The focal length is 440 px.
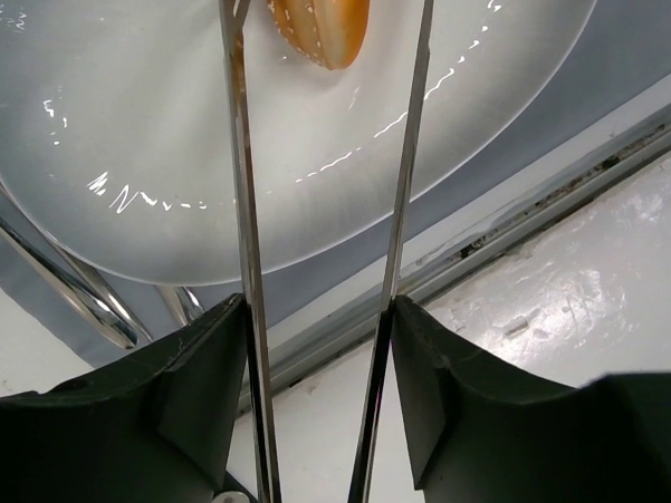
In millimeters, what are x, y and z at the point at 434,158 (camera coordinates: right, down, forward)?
(55, -51, 240)

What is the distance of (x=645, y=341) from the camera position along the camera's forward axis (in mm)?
345

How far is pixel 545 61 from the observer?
0.749 ft

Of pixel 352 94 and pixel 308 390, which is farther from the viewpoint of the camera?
pixel 308 390

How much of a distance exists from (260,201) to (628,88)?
237 millimetres

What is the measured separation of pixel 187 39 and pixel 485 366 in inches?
8.36

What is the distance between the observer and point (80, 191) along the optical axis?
0.223 metres

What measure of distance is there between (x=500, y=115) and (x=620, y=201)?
0.133m

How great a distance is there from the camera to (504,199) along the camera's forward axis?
28.4cm

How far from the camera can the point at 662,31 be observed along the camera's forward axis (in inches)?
10.25

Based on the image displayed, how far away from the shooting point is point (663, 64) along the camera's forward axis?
0.268 metres

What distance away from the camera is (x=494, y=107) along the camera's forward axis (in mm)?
236

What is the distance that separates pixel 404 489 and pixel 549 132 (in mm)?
291

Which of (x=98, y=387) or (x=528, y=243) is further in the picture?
(x=528, y=243)

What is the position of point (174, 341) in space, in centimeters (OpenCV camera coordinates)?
(-3.7, 2.1, 9.9)

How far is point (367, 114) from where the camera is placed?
0.795 ft

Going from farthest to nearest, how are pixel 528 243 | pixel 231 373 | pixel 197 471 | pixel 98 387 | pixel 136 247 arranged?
pixel 528 243, pixel 136 247, pixel 231 373, pixel 197 471, pixel 98 387

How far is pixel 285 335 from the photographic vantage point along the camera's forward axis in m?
0.291

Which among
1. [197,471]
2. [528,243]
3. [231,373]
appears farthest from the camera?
[528,243]

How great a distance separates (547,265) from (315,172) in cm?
18.1

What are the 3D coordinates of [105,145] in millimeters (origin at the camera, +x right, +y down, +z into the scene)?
(-119, -55, 224)

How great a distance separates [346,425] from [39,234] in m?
0.237
